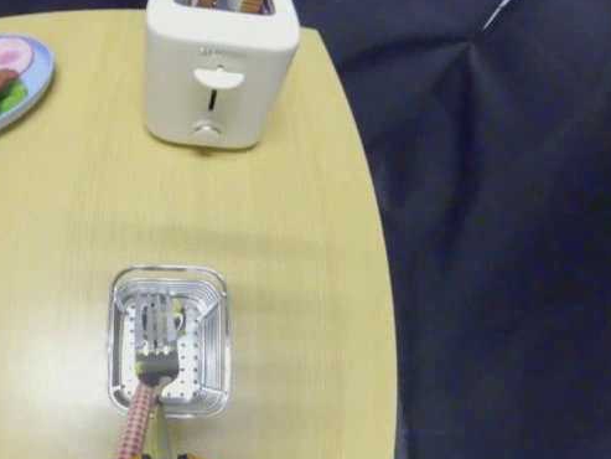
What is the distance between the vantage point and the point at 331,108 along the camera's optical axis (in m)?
0.52

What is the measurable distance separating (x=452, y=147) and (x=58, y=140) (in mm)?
733

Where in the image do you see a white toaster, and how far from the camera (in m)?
(219, 63), 0.293 m

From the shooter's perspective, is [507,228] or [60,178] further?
[507,228]

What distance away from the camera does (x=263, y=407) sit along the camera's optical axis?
305 millimetres

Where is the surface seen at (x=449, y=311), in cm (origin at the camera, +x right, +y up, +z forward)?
(32.2, -18.4, 81.1)

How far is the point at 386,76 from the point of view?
843 mm

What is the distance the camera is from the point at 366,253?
0.42 metres

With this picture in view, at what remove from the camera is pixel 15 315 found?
10.39 inches

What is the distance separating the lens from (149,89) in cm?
32.8

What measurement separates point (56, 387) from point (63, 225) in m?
0.17

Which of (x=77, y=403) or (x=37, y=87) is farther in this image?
(x=37, y=87)

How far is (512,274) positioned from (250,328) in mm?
554

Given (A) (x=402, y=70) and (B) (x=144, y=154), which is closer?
(B) (x=144, y=154)

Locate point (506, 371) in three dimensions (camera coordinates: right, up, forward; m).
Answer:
(0.405, -0.270, 0.640)

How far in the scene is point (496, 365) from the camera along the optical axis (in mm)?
665

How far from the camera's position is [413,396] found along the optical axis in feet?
2.80

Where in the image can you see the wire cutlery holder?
[170,340]

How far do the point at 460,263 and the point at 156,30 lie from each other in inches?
28.78
